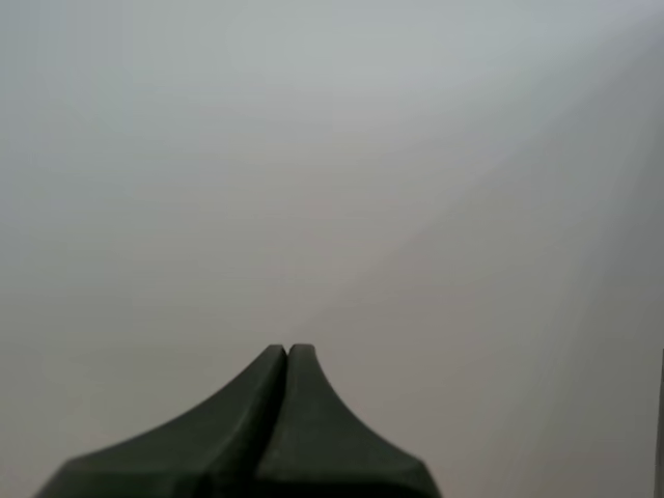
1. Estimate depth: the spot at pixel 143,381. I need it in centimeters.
43.9
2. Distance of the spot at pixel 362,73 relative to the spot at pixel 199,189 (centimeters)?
20.6
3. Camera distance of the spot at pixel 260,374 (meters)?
0.093
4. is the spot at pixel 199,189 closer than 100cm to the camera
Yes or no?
Yes.
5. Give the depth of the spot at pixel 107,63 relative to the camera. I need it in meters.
0.396
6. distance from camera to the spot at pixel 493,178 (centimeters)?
42.9
